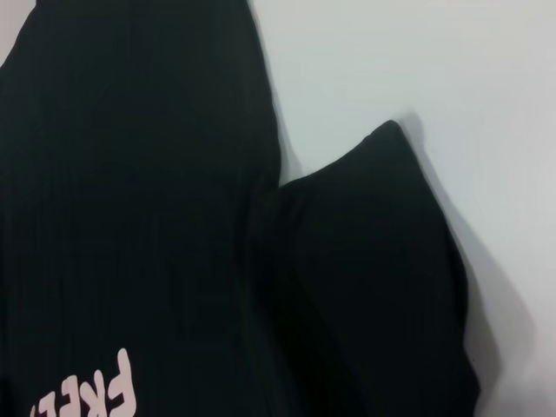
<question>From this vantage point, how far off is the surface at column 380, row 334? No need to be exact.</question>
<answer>roughly 9 in</answer>
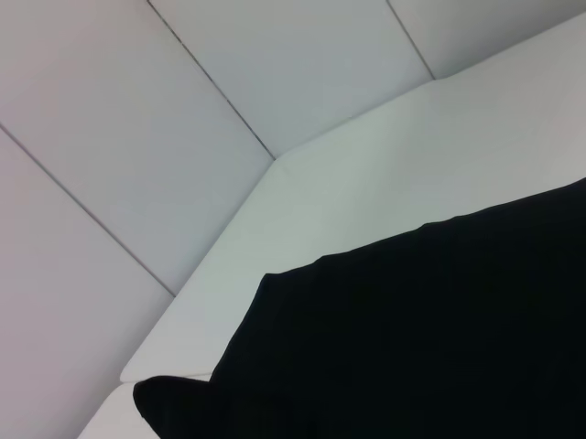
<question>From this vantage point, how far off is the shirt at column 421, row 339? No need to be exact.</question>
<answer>roughly 19 in</answer>
